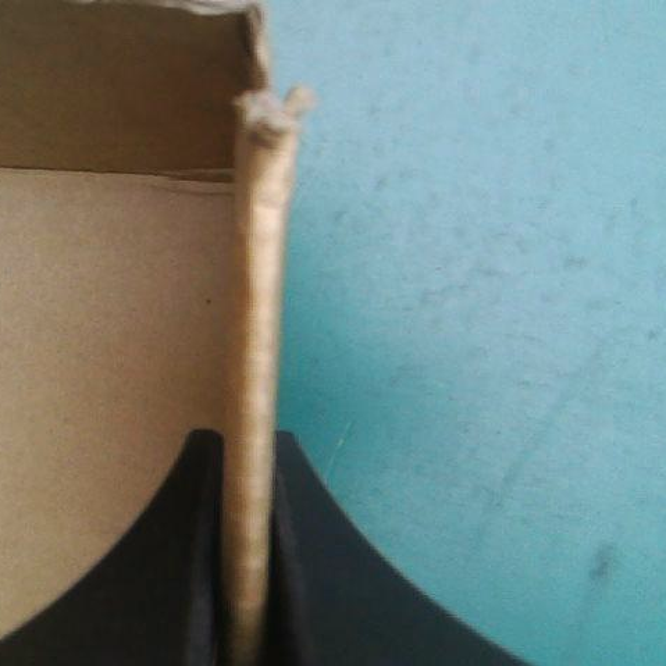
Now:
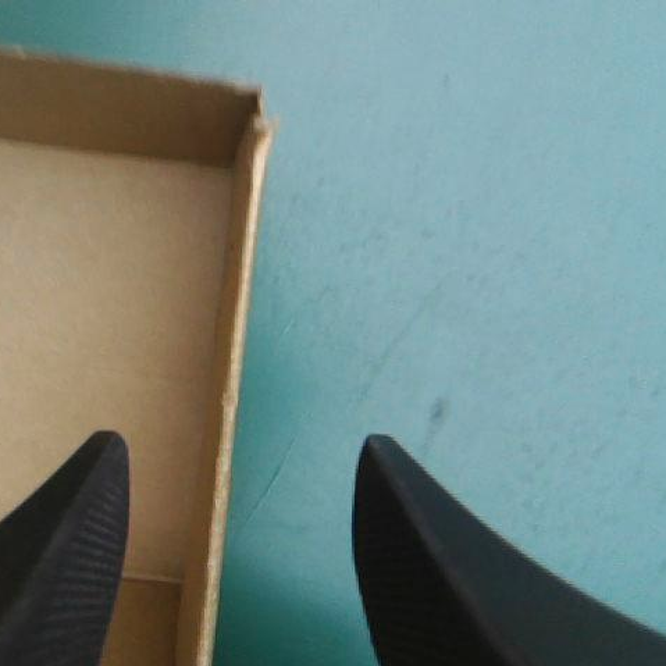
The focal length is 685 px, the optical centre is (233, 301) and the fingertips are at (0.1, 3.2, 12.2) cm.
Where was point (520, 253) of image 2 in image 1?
out of view
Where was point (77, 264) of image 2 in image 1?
out of view
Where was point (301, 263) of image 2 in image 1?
[355, 328]
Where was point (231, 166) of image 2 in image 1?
[226, 178]
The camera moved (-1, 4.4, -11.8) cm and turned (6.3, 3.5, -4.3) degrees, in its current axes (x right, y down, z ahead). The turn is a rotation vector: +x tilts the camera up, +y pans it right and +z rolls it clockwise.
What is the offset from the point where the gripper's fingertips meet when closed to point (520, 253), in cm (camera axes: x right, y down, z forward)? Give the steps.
Match in image 1: out of view, so can't triangulate
Depth by eye ≈ 29.1 cm
Right of the camera = (x - centre x) × depth / focal length = (520 - 233) × 29.1 / 685 = 12.2 cm
Down from the camera = (y - centre y) × depth / focal length = (253 - 301) × 29.1 / 685 = -2.0 cm
Offset = (right, down, depth) - fingertips = (12.2, -2.0, 29.1) - (0.1, 3.2, 12.2) = (12.1, -5.2, 16.9) cm
Between the fingers? no
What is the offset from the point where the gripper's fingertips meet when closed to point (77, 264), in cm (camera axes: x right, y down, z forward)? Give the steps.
Match in image 1: out of view, so can't triangulate
Depth by eye ≈ 28.7 cm
Right of the camera = (x - centre x) × depth / focal length = (77 - 233) × 28.7 / 685 = -6.5 cm
Down from the camera = (y - centre y) × depth / focal length = (264 - 301) × 28.7 / 685 = -1.6 cm
Offset = (right, down, depth) - fingertips = (-6.5, -1.6, 28.7) - (0.1, 3.2, 12.2) = (-6.6, -4.8, 16.5) cm
Between the fingers? no
